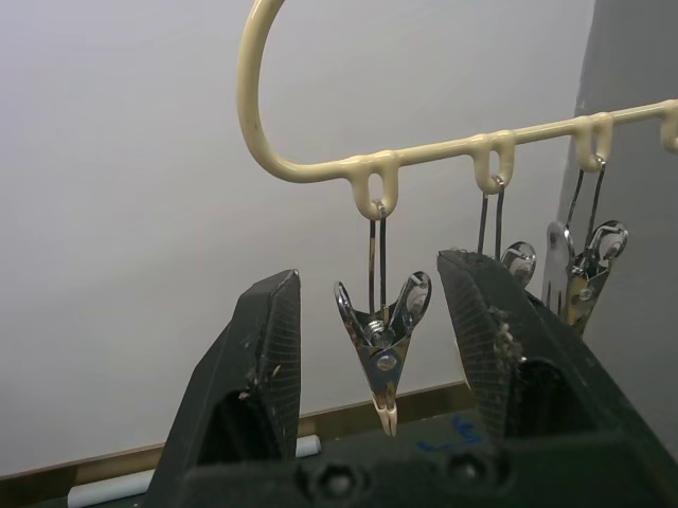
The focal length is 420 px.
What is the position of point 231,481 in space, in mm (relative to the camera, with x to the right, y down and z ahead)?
(-14, 29, 53)

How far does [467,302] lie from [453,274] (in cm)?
1.4

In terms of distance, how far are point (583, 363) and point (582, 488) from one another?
22 mm

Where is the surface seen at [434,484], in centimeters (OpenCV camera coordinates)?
(1.1, 2.8, 5.0)

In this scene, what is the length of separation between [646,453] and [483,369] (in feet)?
0.084

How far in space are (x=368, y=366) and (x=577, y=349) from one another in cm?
9.1

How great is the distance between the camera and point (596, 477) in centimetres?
4.9

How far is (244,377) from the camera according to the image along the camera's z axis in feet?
0.215

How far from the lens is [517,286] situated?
0.079 m

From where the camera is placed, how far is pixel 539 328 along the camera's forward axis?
0.069m

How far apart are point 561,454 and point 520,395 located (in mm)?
14

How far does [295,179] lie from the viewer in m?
0.118

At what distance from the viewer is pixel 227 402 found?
0.064 meters

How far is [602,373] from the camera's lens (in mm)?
64

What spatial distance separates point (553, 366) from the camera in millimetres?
63

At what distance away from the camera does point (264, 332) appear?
74mm

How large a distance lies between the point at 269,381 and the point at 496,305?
0.135ft

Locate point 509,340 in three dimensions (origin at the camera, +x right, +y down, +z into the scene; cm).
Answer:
(2.7, 1.4, 6.6)
